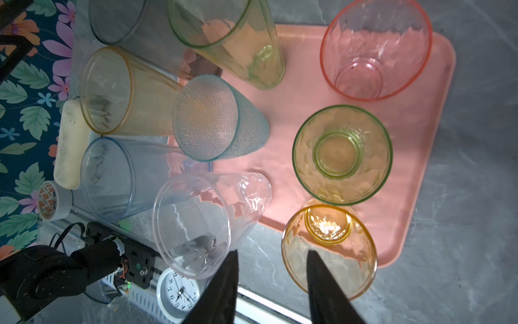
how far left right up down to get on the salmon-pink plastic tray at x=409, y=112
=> right 16.5 cm; up 3.7 cm
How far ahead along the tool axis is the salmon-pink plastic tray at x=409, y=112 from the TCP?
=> around 15.2 cm
